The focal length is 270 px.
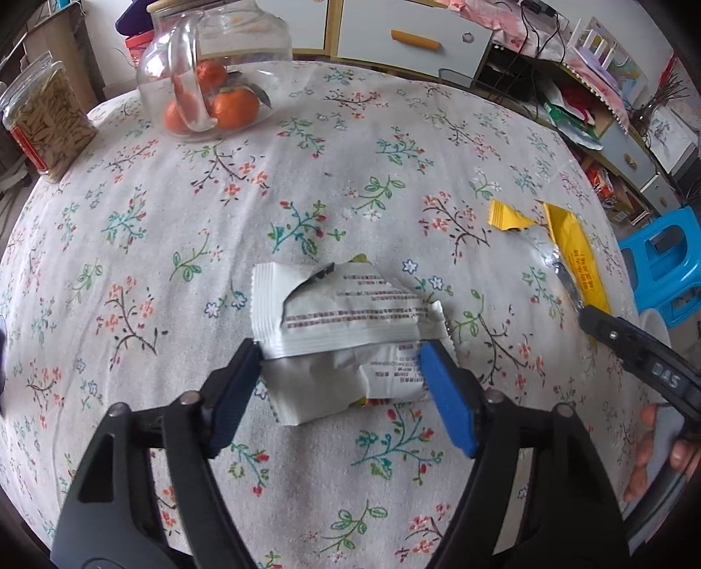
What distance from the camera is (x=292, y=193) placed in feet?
0.517

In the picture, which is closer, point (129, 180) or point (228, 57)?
point (228, 57)

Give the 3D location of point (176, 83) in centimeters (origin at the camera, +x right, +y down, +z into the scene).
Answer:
(-8.6, -10.1, 9.5)

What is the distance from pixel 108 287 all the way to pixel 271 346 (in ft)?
0.389

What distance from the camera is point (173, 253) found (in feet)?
0.441

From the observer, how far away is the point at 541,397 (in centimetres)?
12.3

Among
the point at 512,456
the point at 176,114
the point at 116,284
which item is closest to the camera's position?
the point at 512,456

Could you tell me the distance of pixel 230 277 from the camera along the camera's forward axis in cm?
13.2

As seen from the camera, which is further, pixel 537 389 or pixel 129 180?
pixel 129 180

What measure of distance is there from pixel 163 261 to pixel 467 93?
14.30 inches

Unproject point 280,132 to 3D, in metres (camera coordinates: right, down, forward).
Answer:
(-0.045, -0.107, 0.179)

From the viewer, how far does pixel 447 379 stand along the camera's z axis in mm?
84

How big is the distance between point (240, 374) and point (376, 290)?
6.9 cm

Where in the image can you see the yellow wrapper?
(574, 258)

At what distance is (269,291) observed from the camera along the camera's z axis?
112 millimetres

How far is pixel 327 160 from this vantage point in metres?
0.174

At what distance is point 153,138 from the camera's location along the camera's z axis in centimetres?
17.5

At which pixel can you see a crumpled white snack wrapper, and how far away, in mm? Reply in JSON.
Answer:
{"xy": [346, 333], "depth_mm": 108}

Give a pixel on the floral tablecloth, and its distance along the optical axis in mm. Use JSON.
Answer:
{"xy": [175, 228], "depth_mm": 141}

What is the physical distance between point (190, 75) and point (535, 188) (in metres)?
0.286
